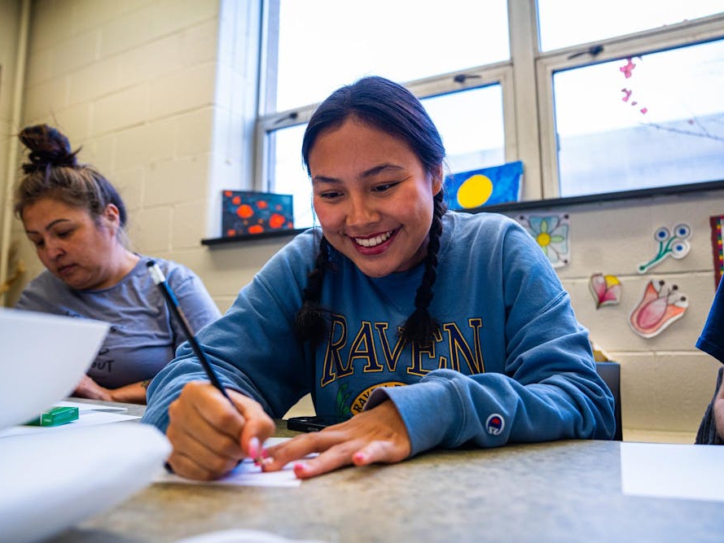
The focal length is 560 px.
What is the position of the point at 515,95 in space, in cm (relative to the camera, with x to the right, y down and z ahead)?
(54, -62, 198)

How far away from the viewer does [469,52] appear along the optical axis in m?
2.13

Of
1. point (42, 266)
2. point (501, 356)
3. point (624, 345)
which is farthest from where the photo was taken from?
point (42, 266)

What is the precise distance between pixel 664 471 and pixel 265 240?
1.88 meters

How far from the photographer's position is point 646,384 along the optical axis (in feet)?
5.03

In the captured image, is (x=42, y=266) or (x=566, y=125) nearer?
(x=566, y=125)

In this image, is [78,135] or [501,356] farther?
[78,135]

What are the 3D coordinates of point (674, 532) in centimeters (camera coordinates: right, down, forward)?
(19, 16, 34)

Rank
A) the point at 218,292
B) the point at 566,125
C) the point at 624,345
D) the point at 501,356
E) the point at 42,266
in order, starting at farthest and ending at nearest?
the point at 42,266 > the point at 218,292 > the point at 566,125 > the point at 624,345 > the point at 501,356

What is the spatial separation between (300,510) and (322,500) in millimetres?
30

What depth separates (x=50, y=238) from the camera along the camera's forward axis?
5.40 feet

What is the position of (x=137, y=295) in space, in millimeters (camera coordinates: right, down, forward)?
(-675, 73, 1704)

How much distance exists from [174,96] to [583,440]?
7.82 feet

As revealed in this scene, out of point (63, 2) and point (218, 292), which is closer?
point (218, 292)

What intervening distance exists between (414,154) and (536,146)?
43.4 inches

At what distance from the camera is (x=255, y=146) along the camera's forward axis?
258 centimetres

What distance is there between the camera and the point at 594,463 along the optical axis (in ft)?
1.74

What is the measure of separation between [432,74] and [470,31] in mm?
208

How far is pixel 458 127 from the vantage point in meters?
2.09

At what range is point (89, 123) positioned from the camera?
111 inches

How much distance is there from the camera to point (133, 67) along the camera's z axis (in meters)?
2.69

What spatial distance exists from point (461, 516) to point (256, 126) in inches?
95.7

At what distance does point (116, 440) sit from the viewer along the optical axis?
0.35 metres
